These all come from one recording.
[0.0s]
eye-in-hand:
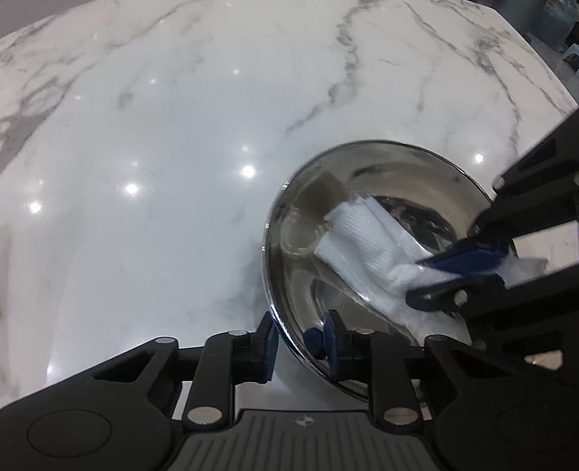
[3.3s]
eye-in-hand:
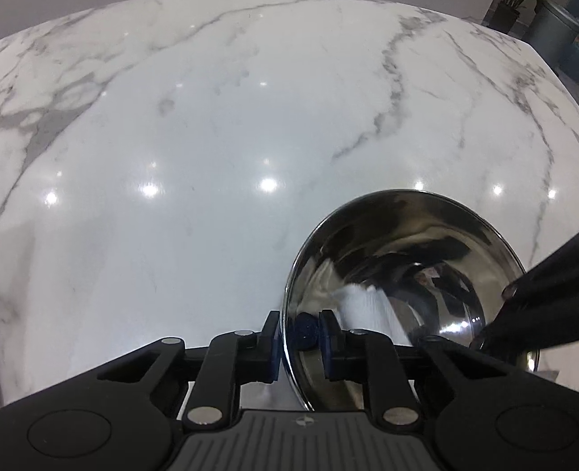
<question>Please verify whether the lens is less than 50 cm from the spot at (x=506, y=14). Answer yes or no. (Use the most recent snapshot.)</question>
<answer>no</answer>
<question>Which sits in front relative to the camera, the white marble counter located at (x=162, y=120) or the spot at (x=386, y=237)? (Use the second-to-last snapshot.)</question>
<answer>That's the spot at (x=386, y=237).</answer>
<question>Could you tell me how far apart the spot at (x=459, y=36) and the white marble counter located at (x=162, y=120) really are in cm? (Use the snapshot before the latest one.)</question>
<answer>It's about 39.7 cm.</answer>
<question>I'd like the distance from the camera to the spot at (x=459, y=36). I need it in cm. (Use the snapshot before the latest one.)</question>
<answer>Its depth is about 35.6 cm.</answer>
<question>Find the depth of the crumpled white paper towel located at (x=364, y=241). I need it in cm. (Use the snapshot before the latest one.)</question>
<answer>It's about 16.9 cm away.</answer>
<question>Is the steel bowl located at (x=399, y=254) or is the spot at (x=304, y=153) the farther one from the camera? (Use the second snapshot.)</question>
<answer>Probably the spot at (x=304, y=153).</answer>
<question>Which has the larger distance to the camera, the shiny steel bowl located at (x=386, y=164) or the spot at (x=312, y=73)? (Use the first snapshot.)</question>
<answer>The spot at (x=312, y=73) is the more distant one.</answer>
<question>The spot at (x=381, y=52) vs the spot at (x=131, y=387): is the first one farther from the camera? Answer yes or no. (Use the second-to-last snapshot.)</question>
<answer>yes</answer>
